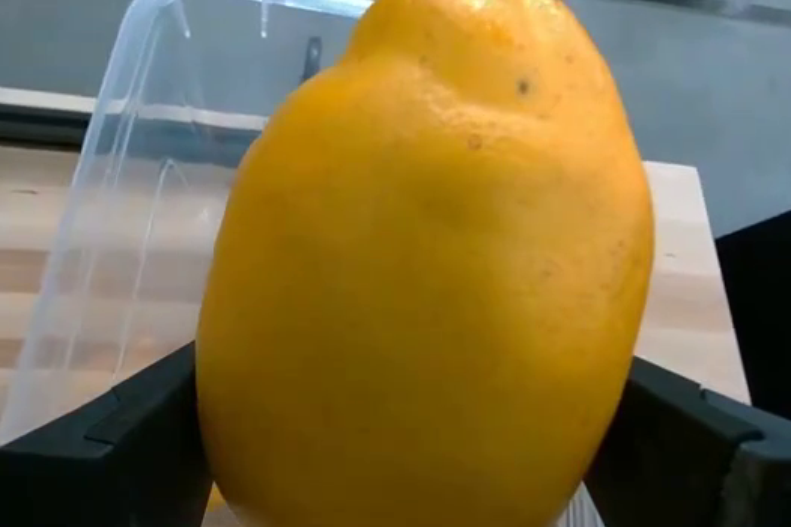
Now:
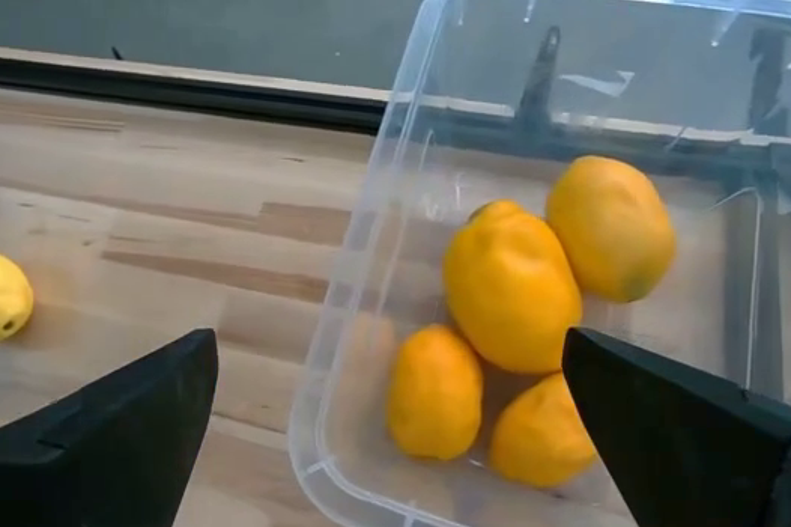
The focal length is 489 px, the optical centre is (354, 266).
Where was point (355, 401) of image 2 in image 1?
hidden
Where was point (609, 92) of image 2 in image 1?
hidden
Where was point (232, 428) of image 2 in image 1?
out of view
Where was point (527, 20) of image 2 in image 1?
[264, 34]
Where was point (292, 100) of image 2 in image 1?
[12, 116]
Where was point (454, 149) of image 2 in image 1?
[224, 170]
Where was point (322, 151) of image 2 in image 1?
[62, 179]
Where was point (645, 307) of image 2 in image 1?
hidden
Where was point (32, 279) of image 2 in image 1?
out of view
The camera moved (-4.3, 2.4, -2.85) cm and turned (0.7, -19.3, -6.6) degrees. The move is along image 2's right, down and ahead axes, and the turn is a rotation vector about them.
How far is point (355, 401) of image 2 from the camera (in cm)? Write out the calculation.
In image 1: hidden, so can't triangulate
Depth ≈ 32.5 cm
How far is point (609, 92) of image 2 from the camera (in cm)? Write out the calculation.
In image 1: hidden, so can't triangulate
Depth ≈ 25.8 cm
